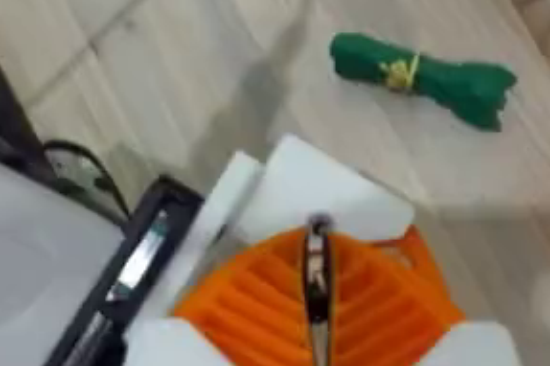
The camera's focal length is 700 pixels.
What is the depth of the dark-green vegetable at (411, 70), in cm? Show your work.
Real size ≈ 9.9 cm
Opposite edges: (331, 43), (507, 102)
Size in pixels = sqrt((507 - 331)^2 + (102 - 43)^2) = 186 px
Distance from the camera = focal length * real size / size in pixels = 700 * 9.9 / 186 = 37.3 cm
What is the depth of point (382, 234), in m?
0.234
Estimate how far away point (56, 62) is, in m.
0.441
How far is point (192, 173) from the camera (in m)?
0.424
